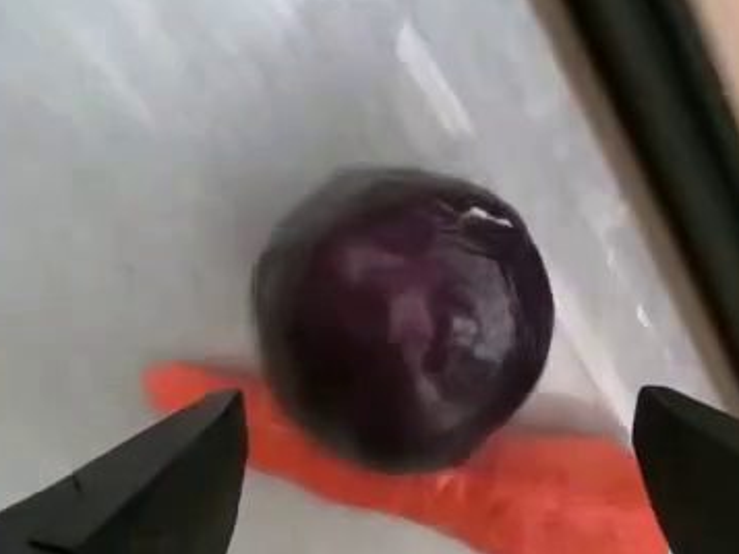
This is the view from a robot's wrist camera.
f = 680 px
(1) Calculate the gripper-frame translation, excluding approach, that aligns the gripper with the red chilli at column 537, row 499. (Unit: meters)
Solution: Right 0.030 metres, down 0.051 metres.
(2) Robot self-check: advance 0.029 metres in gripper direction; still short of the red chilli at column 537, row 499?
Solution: Yes.
